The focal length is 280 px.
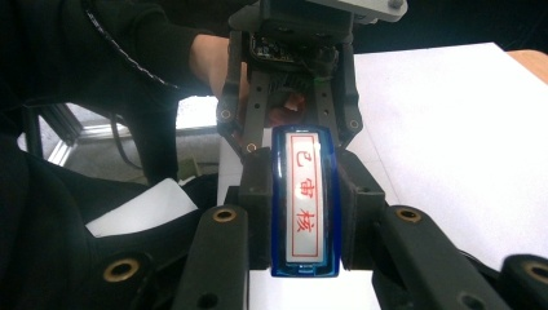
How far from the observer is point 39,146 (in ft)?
3.98

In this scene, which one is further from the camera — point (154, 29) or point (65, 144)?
point (65, 144)

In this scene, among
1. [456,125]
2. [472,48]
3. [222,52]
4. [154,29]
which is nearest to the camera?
[222,52]

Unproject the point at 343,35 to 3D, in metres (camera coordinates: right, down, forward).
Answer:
(0.033, -0.057, 0.134)

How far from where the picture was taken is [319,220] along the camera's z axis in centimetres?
7.9

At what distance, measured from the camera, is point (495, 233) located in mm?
279

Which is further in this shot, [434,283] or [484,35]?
[484,35]

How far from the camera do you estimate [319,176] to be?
0.270ft

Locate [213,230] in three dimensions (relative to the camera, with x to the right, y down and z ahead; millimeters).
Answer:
(-13, 17, 63)

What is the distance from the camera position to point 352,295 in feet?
0.81

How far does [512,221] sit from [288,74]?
291 millimetres

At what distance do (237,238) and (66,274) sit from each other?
279 millimetres

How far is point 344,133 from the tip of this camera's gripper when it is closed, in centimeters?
6.0

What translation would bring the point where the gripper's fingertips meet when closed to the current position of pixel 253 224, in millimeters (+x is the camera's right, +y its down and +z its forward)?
(-14, 12, -38)

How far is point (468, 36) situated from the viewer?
1079 millimetres

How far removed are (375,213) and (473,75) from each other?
49.9 centimetres

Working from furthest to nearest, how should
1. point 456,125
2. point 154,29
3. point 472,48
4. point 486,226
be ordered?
point 472,48 > point 456,125 > point 486,226 > point 154,29

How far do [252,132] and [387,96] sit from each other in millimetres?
343

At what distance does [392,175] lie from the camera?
0.33m

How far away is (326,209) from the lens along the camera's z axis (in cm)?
8.0

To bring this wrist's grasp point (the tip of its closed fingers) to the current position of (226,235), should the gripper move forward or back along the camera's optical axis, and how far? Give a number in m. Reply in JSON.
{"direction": "back", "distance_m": 0.051}

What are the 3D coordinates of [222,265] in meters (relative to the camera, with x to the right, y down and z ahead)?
(-0.010, 0.021, 0.053)

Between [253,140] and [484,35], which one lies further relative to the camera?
[484,35]

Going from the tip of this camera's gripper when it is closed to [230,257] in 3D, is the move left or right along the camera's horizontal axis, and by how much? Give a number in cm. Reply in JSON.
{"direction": "left", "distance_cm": 1.7}

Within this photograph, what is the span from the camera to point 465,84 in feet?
1.42

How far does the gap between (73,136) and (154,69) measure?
1.44m

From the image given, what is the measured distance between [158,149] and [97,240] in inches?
8.55
